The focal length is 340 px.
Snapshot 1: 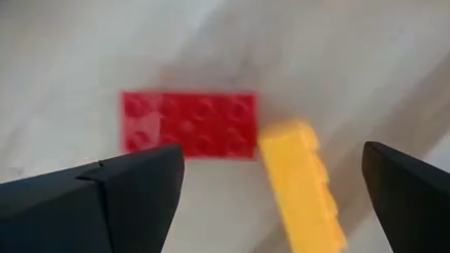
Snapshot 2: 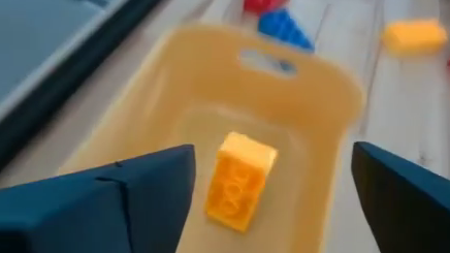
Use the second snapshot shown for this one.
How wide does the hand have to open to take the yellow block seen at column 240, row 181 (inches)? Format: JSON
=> {"answer_in": 1.3}
